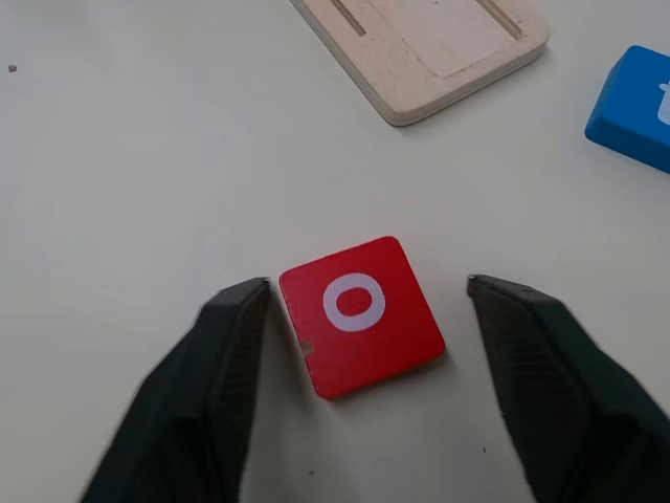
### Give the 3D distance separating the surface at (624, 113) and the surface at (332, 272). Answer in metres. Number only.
0.105

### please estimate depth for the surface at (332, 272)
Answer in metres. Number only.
0.105

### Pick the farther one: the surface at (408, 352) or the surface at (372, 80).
surface at (372, 80)

